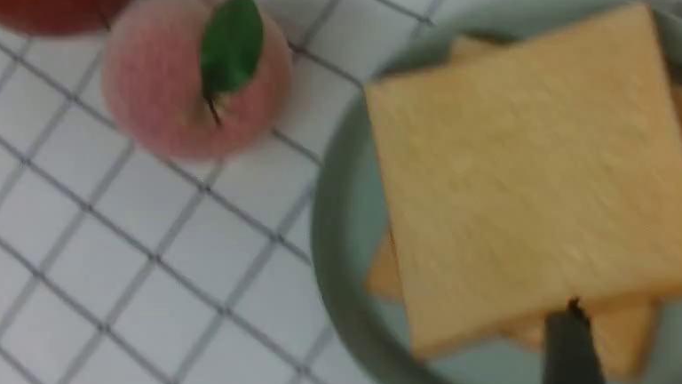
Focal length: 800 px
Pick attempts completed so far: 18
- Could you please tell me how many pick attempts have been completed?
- 18 attempts
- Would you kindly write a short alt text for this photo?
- A blurry view from above of sliced bread on a plate beside a pink fruit on a checked surface.
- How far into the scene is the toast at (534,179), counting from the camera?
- 0.287 m
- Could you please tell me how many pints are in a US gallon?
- 8 pints
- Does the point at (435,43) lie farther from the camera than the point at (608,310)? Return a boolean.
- True
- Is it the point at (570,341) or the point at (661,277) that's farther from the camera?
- The point at (661,277)
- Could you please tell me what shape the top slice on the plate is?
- Roughly square
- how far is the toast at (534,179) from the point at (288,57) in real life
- 0.136 m
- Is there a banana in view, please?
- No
